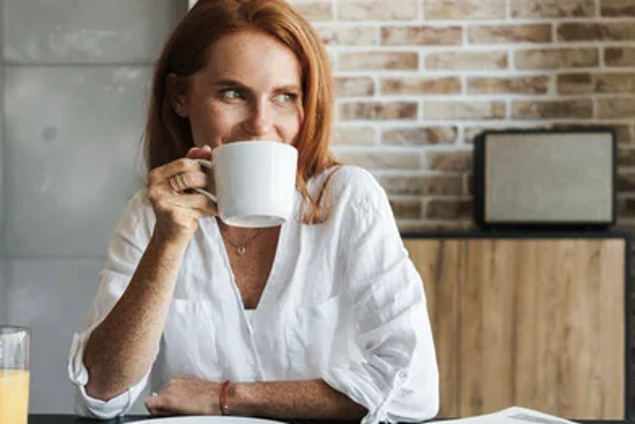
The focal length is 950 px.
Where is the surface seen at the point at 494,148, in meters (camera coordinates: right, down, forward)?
(0.48, -0.17, 2.58)

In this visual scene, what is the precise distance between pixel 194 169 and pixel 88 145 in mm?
1742

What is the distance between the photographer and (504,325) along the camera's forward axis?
2.49 metres

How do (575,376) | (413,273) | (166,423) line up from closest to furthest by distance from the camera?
1. (166,423)
2. (413,273)
3. (575,376)

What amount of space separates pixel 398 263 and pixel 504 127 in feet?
4.68

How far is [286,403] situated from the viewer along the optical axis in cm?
126

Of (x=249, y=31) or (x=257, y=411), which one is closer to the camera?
(x=257, y=411)

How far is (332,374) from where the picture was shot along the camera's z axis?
50.1 inches

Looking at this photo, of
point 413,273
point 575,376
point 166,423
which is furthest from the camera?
point 575,376

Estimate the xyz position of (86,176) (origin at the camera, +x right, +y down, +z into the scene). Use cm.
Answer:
(-69, -11, 283)

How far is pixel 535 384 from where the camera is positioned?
2.48m

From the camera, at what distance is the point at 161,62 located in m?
1.63

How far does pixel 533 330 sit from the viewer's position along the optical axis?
2.48m

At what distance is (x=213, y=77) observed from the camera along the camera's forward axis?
1.52m

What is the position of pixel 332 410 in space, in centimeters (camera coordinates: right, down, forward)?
(2, 26, 126)

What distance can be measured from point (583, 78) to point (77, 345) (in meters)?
1.95

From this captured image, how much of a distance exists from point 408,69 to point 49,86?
107cm

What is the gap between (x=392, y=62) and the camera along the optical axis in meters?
2.80

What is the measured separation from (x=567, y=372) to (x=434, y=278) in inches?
16.5

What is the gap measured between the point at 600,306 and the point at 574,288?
8 centimetres

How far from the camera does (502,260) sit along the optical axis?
2.49 meters

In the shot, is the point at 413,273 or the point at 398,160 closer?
the point at 413,273
